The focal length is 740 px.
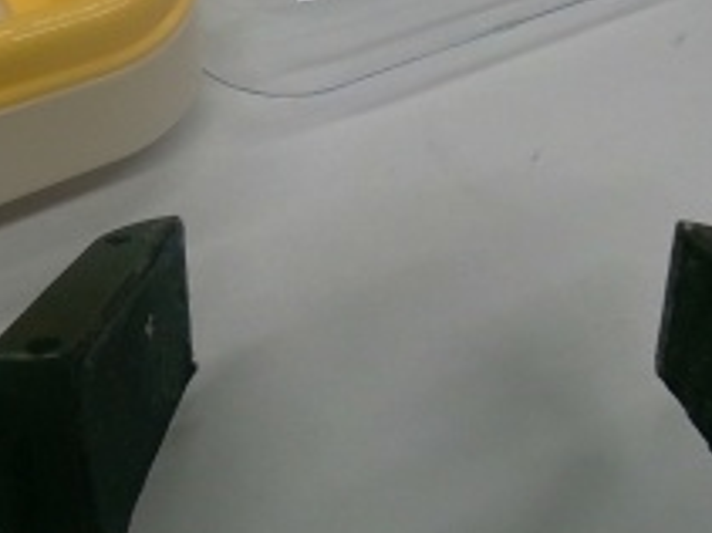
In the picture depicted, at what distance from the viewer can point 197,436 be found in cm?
16.0

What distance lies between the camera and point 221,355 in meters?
0.170

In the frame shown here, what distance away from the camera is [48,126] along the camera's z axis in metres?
0.164

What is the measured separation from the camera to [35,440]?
7.1 cm

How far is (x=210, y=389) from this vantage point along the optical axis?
0.166 meters

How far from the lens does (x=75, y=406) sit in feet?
0.230
